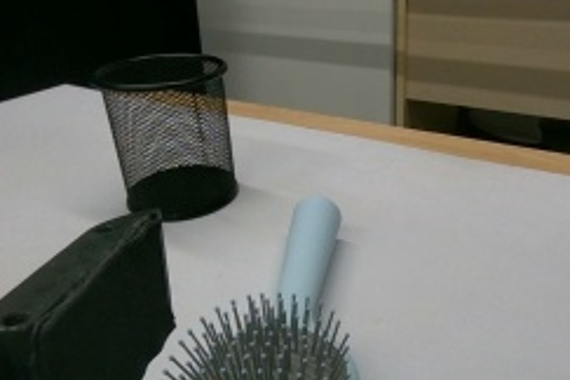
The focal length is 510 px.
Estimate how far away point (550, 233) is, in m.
0.334
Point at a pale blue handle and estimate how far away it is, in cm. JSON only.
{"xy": [315, 228], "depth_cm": 30.3}
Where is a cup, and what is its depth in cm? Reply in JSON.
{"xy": [163, 87], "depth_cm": 31.4}
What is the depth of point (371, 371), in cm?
23.3
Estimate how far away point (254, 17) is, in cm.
170.5
